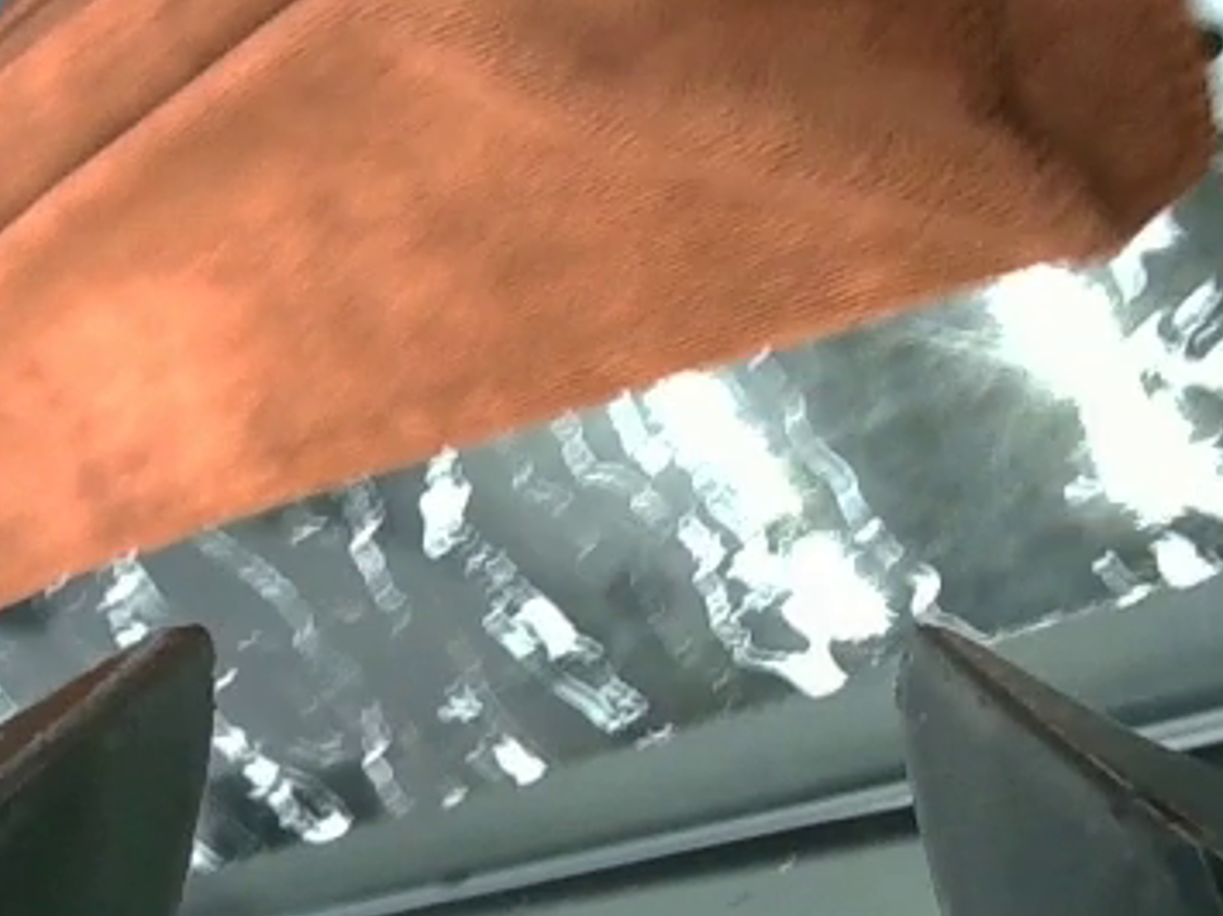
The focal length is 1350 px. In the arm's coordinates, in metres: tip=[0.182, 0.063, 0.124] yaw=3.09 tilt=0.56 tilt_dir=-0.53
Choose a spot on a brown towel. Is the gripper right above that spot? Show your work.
Brown towel: pixel (628, 12)
Where the gripper would land: (886, 246)
Error right in the picture ≈ -0.049 m
Error up in the picture ≈ 0.034 m
Picture right, in the arm's axes = (cos(yaw), sin(yaw)) = (cos(3.09), sin(3.09)) = (-0.999, 0.052)
Picture up, in the arm's axes = (-sin(yaw), cos(yaw)) = (-0.052, -0.999)
Move = error right × picture right + error up × picture up = -0.049 × (-0.999, 0.052) + 0.034 × (-0.052, -0.999) = (0.047, -0.037) m
Target = tip + move = (0.182, 0.063) + (0.047, -0.037) = (0.229, 0.026) m
Length of the move = √(0.047² + (-0.037)²) = 0.060 m
Lined up (within 0.02 m)? 0.060 ≥ 0.02, so no
